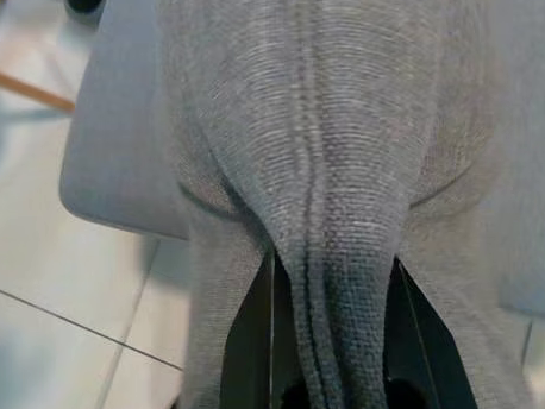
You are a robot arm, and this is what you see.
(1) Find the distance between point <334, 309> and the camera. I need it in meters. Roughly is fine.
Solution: 0.07 meters from the camera.
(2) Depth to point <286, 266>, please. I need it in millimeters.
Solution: Around 76 millimeters.
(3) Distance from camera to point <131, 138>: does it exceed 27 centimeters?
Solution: yep
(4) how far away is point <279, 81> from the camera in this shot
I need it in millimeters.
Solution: About 79 millimeters from the camera.
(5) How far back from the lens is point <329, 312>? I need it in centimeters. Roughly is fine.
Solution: About 7 centimeters from the camera.
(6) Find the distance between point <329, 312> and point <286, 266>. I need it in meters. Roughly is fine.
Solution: Approximately 0.01 meters.
